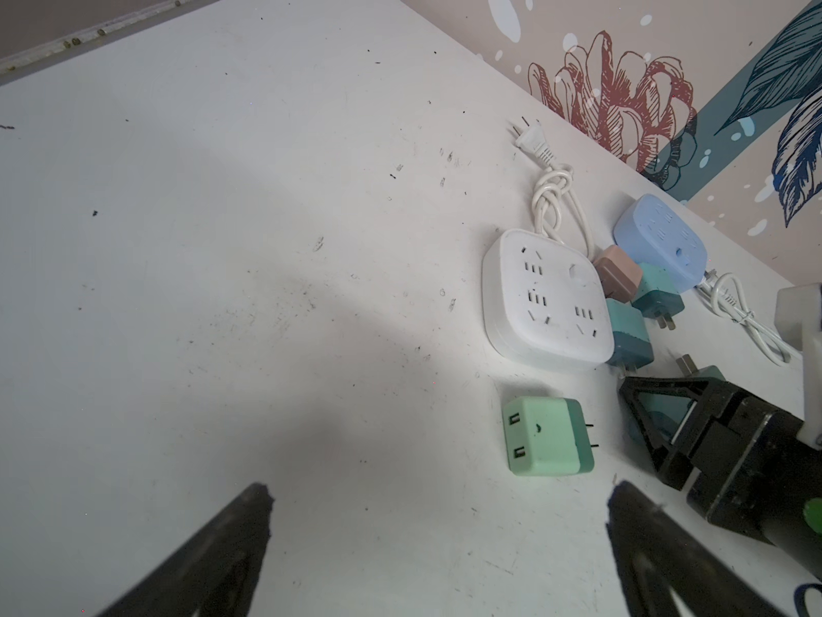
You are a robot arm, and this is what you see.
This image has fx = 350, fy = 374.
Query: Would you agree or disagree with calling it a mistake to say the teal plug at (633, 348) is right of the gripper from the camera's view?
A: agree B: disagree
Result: B: disagree
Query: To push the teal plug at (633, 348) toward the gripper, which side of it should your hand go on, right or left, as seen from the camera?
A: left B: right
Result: B: right
